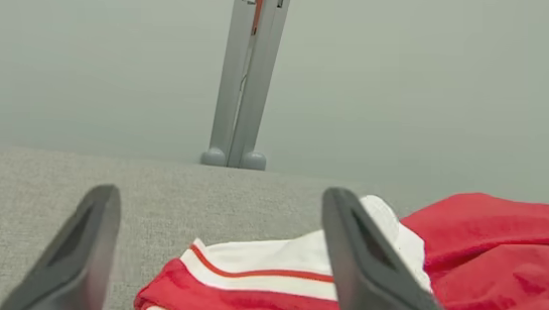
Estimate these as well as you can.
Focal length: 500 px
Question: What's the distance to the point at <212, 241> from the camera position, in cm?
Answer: 32.6cm

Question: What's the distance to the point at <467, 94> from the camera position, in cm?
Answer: 83.8cm

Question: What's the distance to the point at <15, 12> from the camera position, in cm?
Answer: 61.8cm

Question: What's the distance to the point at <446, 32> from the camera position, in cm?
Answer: 78.2cm

